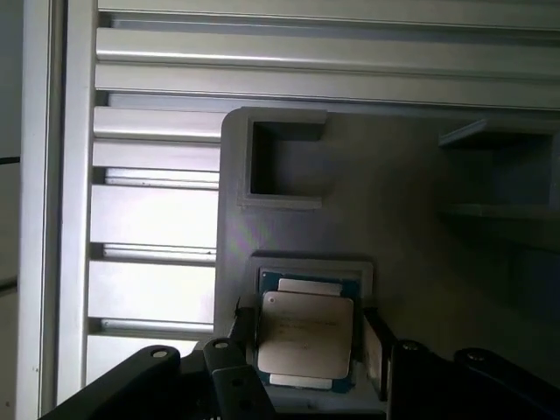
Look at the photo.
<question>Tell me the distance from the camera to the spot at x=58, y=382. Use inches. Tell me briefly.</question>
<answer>Looks like 7.2 inches.</answer>
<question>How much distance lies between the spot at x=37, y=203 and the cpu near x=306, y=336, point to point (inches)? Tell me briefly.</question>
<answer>It comes to 6.0 inches.</answer>
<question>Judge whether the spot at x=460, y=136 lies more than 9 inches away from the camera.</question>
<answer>No.</answer>
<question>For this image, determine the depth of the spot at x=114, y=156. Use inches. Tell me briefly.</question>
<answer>Approximately 7.0 inches.</answer>
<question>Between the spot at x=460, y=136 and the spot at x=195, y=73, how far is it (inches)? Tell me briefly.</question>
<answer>I get 5.1 inches.</answer>
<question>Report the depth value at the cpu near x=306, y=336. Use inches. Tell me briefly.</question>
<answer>6.2 inches.</answer>
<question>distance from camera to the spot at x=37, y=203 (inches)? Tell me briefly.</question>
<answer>Looks like 7.0 inches.</answer>
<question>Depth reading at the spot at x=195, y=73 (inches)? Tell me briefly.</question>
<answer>Somewhere near 6.9 inches.</answer>
